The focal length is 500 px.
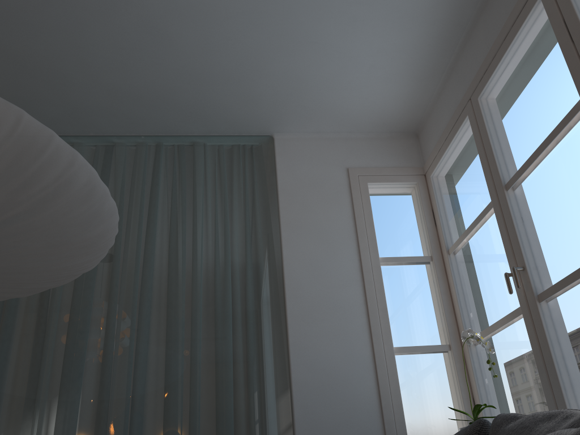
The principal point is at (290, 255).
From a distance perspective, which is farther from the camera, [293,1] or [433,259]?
[433,259]

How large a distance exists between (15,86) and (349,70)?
5.90ft

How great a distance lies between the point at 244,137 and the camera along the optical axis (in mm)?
3178

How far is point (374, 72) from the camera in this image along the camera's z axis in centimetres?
277

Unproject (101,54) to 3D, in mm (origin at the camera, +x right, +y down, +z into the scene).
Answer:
(-953, -1012, 2528)

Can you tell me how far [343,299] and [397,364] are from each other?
2772 centimetres

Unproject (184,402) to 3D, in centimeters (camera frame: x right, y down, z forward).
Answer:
(-52, 73, 247)

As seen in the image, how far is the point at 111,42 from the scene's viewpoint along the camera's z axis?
8.09ft

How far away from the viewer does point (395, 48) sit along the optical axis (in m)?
2.63

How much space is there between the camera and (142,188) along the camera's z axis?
296 cm

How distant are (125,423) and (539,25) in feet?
114

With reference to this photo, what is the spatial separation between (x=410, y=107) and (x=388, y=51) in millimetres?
500

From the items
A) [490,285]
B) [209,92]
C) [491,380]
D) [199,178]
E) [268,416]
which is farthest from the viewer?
[491,380]

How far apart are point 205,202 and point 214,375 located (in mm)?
1020

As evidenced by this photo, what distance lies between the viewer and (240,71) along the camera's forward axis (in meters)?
2.70

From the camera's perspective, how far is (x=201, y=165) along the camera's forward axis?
3.06 meters

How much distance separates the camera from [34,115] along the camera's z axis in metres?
2.89

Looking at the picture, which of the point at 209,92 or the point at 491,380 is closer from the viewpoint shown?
the point at 209,92

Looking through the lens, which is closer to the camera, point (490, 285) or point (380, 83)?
point (380, 83)

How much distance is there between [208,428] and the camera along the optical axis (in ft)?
7.98

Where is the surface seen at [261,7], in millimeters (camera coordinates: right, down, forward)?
(-134, -1159, 2340)

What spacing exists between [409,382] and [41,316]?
28375mm

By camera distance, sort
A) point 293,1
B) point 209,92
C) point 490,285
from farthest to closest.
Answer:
point 490,285 > point 209,92 > point 293,1
